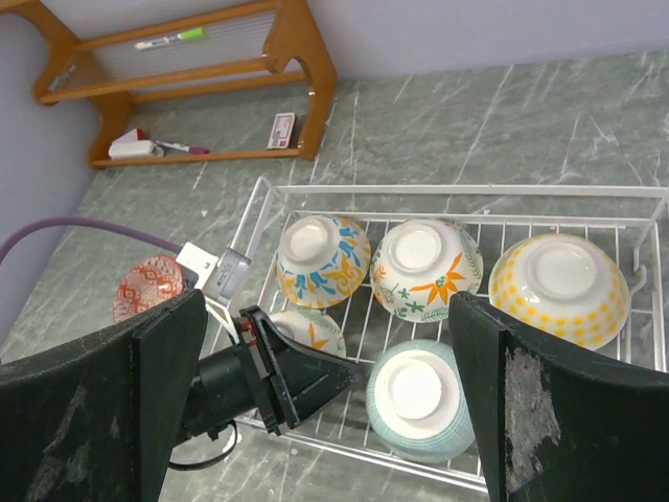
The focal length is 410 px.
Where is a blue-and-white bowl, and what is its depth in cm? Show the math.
Pixel: (416, 405)
Opposite edges: (401, 344), (431, 463)
Size in pixels = √((431 − 401)² + (463 − 344)²) = 123 px
Real size ≈ 10.3 cm
Distance = focal length × real size / size in pixels = 410 × 10.3 / 123 = 34.3 cm
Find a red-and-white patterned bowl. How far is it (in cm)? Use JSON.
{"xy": [154, 281], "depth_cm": 60.6}
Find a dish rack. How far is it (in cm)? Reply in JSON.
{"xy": [340, 429], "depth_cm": 44.7}
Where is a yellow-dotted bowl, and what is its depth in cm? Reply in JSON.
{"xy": [554, 281], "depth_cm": 34.9}
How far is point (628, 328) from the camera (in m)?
0.40
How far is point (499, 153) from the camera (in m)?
0.54
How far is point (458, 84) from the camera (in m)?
0.62
